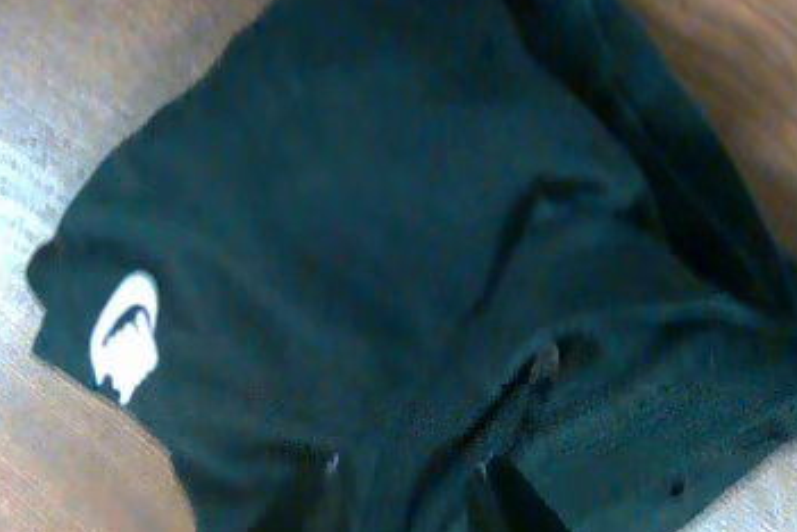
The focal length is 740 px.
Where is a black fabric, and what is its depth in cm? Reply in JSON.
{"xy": [428, 208], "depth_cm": 16.6}
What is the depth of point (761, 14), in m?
0.19
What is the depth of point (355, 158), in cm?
16.6
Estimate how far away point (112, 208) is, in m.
0.19
